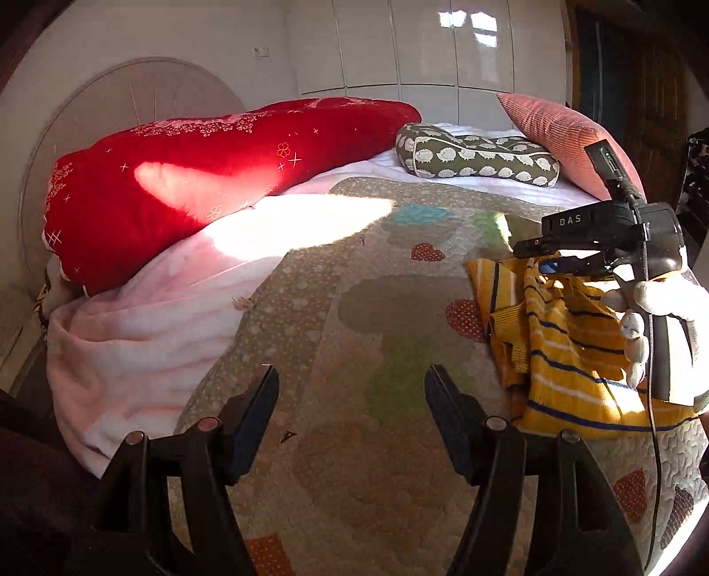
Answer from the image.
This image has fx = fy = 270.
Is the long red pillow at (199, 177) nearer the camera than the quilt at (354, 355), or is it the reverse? quilt
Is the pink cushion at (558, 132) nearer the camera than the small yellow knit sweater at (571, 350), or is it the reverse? small yellow knit sweater
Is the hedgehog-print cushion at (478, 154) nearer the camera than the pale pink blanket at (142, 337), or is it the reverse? pale pink blanket
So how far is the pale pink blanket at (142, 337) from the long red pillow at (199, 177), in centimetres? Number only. 29.5
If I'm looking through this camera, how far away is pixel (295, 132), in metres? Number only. 0.495
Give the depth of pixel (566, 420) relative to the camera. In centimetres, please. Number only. 14.4
